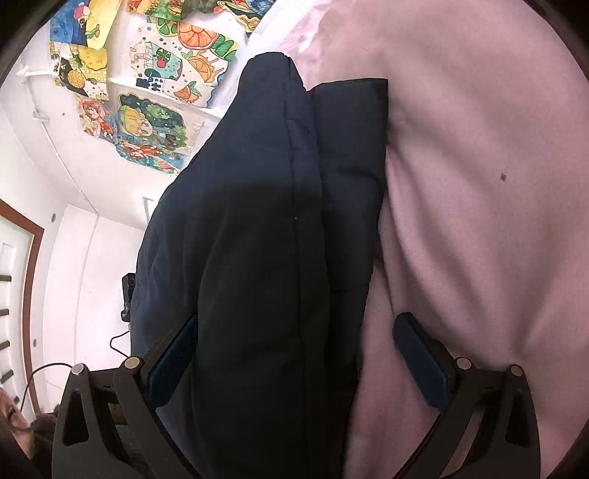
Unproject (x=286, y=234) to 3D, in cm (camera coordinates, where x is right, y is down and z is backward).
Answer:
(-0.4, -0.5, -9.0)

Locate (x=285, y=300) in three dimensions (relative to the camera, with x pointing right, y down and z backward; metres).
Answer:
(-0.004, 0.020, -0.086)

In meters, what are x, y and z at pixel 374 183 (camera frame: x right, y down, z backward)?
(0.039, -0.033, -0.107)

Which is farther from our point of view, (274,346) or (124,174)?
(124,174)

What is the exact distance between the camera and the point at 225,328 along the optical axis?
0.082m

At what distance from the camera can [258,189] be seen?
92 mm

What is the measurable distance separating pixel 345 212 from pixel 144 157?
1.121 meters

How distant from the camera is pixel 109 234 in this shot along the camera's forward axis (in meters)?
1.838

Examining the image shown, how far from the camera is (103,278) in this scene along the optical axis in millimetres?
1672

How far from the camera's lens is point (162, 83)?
450 mm

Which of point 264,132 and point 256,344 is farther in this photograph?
point 264,132

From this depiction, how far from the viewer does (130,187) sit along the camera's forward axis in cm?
116.6

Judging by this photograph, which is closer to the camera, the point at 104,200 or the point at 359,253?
the point at 359,253

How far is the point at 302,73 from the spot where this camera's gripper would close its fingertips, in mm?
296

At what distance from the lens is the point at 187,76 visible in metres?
0.434

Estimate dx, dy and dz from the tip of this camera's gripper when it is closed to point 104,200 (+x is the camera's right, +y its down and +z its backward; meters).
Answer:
(-1.653, -0.450, -1.262)

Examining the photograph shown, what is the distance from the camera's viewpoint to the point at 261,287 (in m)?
0.085

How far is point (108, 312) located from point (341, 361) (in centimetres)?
246.4

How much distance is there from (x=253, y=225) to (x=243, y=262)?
0.015m

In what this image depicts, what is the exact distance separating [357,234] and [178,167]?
1.059 metres

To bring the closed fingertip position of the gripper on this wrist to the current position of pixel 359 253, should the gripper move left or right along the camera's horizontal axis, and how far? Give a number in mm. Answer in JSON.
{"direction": "right", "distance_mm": 29}

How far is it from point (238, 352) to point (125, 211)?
216.6cm

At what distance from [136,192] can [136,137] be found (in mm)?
686

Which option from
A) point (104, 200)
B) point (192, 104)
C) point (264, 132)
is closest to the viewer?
point (264, 132)

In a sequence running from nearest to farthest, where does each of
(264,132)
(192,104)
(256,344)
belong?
(256,344) → (264,132) → (192,104)

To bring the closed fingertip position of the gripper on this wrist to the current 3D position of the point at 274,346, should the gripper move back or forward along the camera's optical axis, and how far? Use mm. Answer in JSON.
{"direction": "back", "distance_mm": 47}

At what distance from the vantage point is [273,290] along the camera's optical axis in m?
0.086
